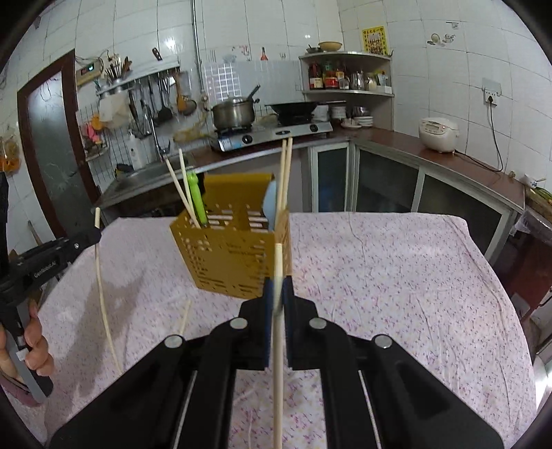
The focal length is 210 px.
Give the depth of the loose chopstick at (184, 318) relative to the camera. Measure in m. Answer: The loose chopstick at (184, 318) sits about 0.284 m away.
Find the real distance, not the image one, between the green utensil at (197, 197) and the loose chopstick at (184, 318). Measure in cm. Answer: approx 18.9 cm
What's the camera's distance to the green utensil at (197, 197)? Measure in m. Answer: I'd estimate 0.310 m.
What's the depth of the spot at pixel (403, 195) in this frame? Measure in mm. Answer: Maybe 1046 mm.
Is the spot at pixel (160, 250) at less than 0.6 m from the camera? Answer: yes
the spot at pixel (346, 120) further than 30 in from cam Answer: yes
